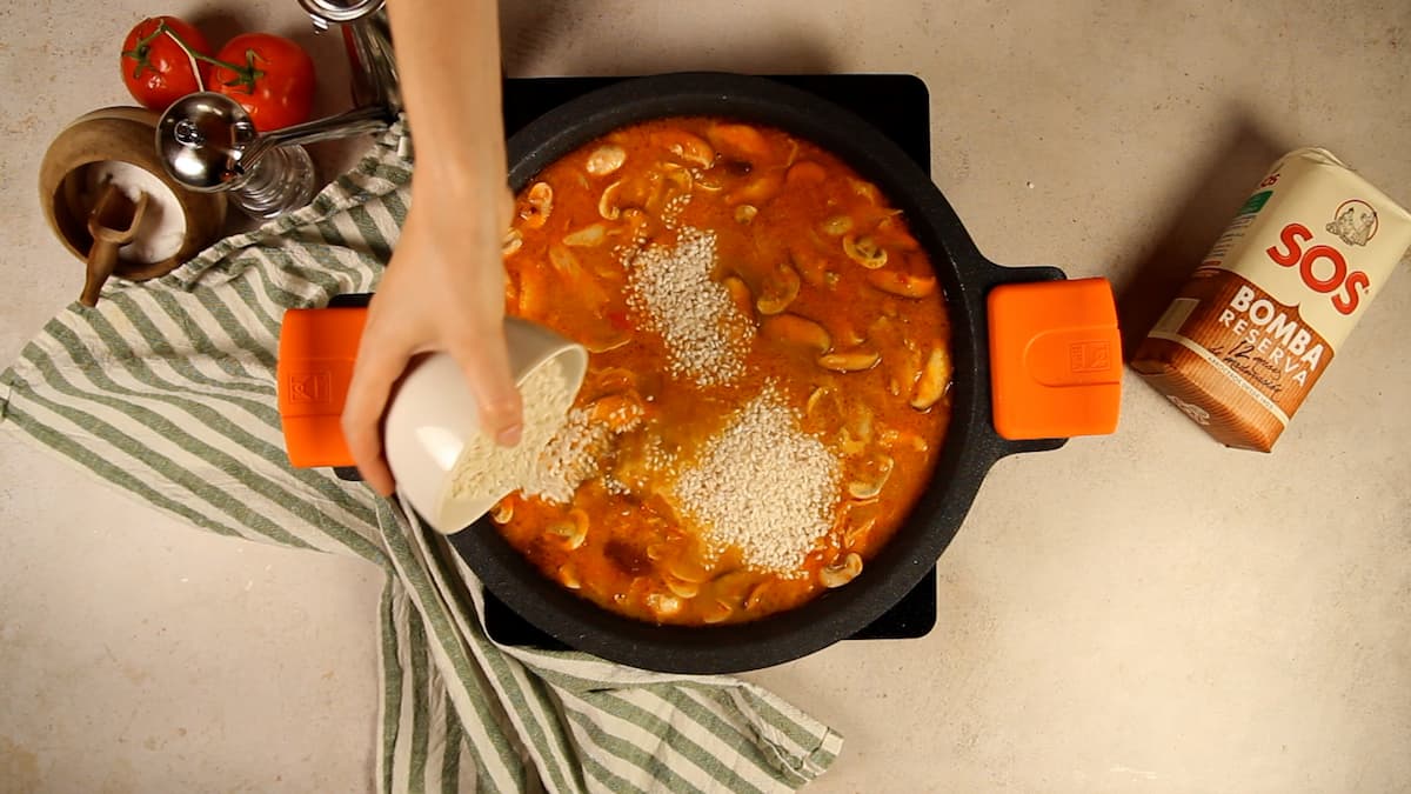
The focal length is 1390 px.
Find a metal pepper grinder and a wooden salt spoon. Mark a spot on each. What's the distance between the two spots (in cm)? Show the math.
Metal pepper grinder: at (247, 152), depth ≈ 80.0 cm
Wooden salt spoon: at (108, 237), depth ≈ 85.7 cm
Gap in the image plane ≈ 11.2 cm
Depth gap = 85.7 - 80.0 = 5.7 cm
Total distance = √(gap in the image plane² + depth gap²) = √(11.2² + 5.7²) = 12.6 cm
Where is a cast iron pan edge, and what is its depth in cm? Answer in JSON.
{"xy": [967, 387], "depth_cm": 79.1}
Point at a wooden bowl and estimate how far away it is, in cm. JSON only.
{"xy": [119, 148], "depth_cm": 85.0}
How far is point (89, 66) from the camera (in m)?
0.926
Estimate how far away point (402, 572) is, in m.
0.883
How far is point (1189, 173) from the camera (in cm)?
93.8
